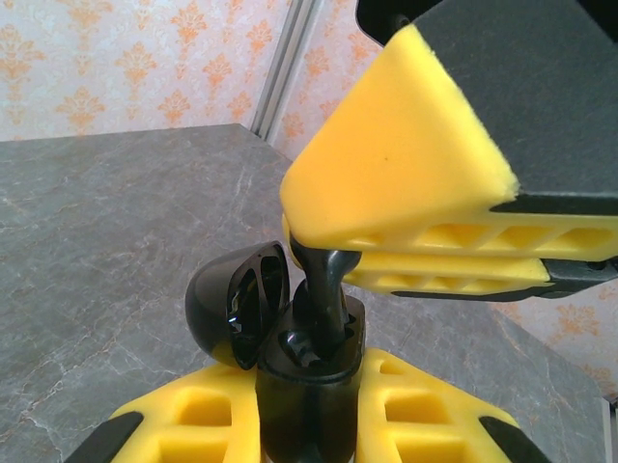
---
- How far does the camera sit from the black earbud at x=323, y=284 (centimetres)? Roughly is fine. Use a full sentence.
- From the viewpoint of this photo, the black earbud at x=323, y=284 is 8 cm away.
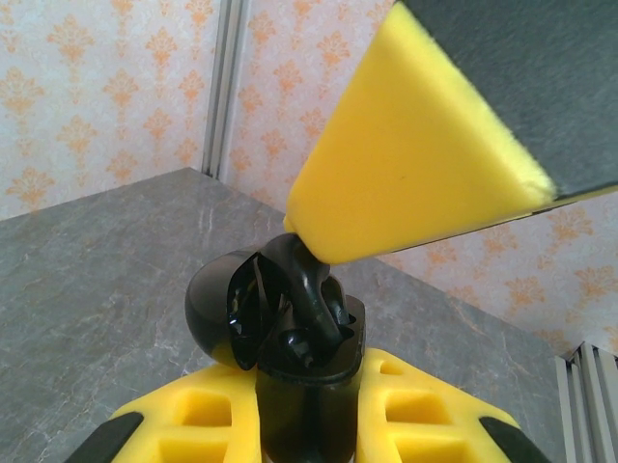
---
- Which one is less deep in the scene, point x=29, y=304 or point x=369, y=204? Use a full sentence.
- When point x=29, y=304 and point x=369, y=204 are compared by distance to the camera, the closer is point x=369, y=204.
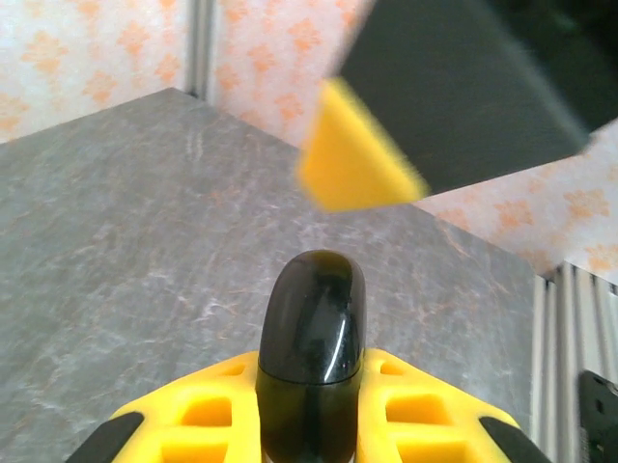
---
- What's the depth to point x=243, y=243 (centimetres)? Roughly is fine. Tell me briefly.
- The camera is separated from point x=243, y=243 by 46 cm.
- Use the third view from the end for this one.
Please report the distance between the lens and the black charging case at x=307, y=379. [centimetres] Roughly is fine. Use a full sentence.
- From the lens, the black charging case at x=307, y=379 is about 7 cm away.
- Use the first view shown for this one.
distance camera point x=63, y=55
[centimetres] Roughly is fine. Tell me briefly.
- The camera sees point x=63, y=55 at a depth of 43 cm.
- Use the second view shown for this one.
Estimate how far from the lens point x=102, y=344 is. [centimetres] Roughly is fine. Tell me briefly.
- The distance from the camera to point x=102, y=344 is 37 cm.
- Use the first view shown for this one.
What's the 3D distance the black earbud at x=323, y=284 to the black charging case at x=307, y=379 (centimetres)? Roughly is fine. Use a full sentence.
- A string stretched from the black earbud at x=323, y=284 to the black charging case at x=307, y=379 would measure 2 cm.
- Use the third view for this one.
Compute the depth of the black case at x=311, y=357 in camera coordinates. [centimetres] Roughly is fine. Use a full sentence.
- Relative to the camera, the black case at x=311, y=357 sits at a depth of 7 cm.
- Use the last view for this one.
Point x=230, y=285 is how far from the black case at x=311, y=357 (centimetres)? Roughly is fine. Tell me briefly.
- Straight-line distance, the black case at x=311, y=357 to point x=230, y=285: 36 cm.
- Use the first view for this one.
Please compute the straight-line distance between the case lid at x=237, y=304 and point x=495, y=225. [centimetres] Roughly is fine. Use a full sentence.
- The direct distance between the case lid at x=237, y=304 and point x=495, y=225 works out to 5 cm.
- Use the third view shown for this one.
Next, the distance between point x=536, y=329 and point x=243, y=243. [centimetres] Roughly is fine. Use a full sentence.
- A string stretched from point x=536, y=329 to point x=243, y=243 would measure 39 cm.
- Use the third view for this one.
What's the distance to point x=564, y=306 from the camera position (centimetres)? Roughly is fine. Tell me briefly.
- Along the camera's viewing axis, point x=564, y=306 is 52 cm out.
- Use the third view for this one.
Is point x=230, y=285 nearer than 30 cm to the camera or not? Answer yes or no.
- No.
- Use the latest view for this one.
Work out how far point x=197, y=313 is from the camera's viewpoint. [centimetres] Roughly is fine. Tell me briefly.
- The distance between the lens and point x=197, y=313 is 38 cm.
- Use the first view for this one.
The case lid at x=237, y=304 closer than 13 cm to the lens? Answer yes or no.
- Yes.
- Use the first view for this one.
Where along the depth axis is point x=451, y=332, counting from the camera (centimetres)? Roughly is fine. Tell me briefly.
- Looking through the camera, point x=451, y=332 is about 47 cm away.
